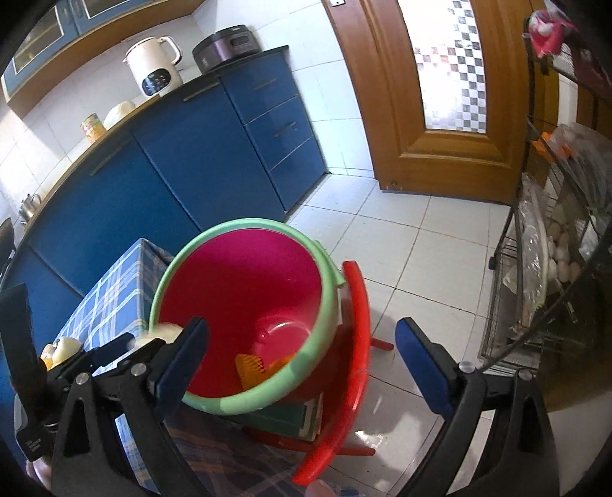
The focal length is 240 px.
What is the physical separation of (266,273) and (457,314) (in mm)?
610

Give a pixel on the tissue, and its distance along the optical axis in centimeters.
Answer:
[165, 331], 24.6 centimeters

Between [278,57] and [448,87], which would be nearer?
[448,87]

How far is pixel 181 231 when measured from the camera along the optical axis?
2.424 ft

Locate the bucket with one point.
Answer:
(325,306)

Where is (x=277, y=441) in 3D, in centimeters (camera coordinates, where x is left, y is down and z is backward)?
(5.1, 36.2, -34.1)

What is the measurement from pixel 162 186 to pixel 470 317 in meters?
1.065

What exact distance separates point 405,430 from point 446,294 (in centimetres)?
44.8

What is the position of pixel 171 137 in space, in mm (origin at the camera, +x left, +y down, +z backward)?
(429, -375, -606)

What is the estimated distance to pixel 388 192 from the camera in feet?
3.490

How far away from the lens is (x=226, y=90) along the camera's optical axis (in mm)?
690

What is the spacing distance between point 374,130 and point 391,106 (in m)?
0.136

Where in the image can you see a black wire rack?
(504, 261)

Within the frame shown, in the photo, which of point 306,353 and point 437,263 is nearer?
point 306,353

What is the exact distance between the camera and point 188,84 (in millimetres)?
568

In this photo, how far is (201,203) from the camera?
0.775m

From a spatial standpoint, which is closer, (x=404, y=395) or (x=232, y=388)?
(x=232, y=388)

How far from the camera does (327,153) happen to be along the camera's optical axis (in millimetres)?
1213

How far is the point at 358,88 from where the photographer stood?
2.315 ft

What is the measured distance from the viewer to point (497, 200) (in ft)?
2.431
